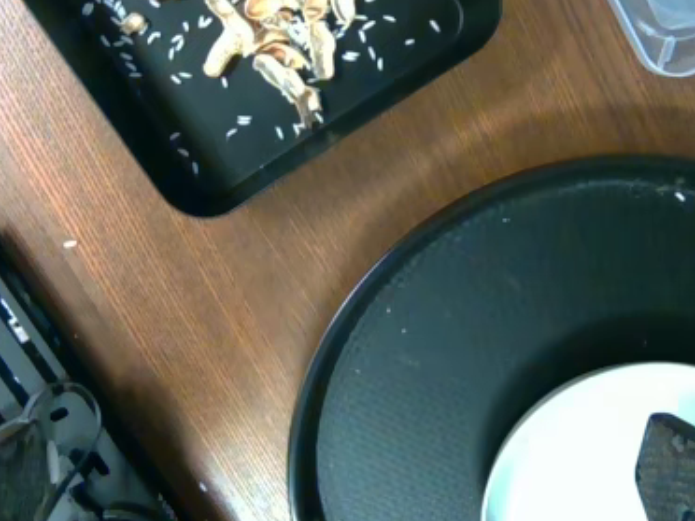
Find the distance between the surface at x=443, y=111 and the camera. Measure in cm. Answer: Its depth is about 32.5 cm.
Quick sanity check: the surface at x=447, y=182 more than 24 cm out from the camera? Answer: yes
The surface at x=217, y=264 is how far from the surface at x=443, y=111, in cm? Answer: 15.1 cm or so.
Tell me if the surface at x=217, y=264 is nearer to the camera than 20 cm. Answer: no
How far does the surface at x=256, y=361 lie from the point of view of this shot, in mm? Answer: 357 mm, roughly.
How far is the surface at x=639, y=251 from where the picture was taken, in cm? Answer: 34.0 cm from the camera.
